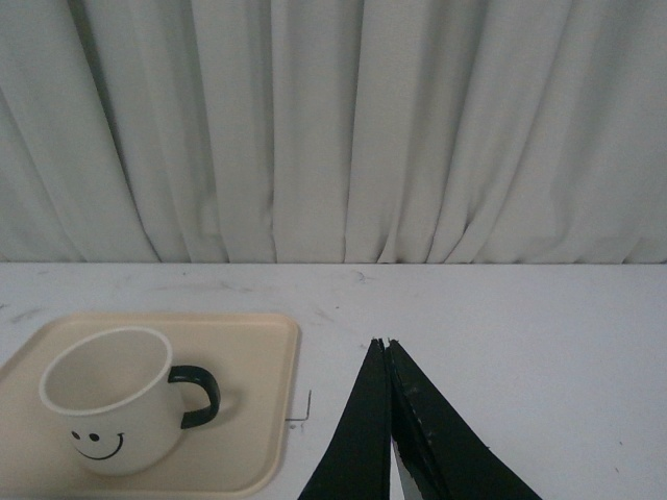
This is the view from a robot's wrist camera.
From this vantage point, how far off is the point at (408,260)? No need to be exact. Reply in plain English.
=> From the viewpoint of this photo, the point at (408,260) is 0.62m away.
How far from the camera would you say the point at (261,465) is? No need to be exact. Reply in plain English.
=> The distance from the camera to the point at (261,465) is 0.35m.
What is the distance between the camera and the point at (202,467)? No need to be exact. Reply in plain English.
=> From the lens, the point at (202,467) is about 0.35m away.
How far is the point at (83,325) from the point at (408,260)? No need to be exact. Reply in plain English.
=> Measured in 3D, the distance from the point at (83,325) to the point at (408,260) is 0.44m.
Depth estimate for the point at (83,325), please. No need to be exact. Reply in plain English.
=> In this image, the depth of the point at (83,325) is roughly 0.51m.
